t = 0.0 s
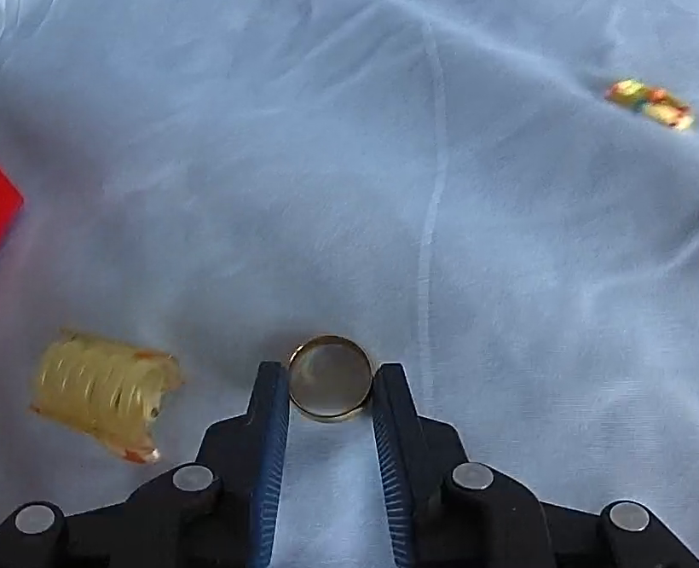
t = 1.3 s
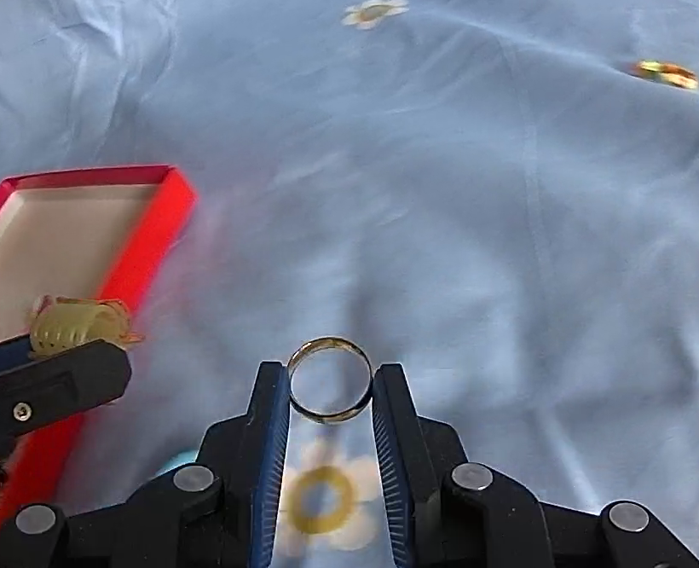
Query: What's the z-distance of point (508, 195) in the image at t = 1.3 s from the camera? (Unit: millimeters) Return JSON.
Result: {"result_mm": 202}
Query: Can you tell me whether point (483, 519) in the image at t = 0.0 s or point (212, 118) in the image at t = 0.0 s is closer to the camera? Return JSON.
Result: {"result": "point (483, 519) in the image at t = 0.0 s"}
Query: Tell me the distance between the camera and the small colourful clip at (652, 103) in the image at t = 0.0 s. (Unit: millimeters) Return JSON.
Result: {"result_mm": 143}
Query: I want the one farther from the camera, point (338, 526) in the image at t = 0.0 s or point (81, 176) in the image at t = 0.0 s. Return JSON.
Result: {"result": "point (81, 176) in the image at t = 0.0 s"}
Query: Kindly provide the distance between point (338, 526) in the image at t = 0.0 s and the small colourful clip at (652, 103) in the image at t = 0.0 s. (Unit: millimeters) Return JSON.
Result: {"result_mm": 155}
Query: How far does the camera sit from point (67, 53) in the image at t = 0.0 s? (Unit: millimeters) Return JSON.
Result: {"result_mm": 260}
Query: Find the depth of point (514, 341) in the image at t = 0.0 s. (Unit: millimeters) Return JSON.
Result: {"result_mm": 123}
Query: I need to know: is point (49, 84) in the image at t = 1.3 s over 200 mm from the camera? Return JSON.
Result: {"result": true}
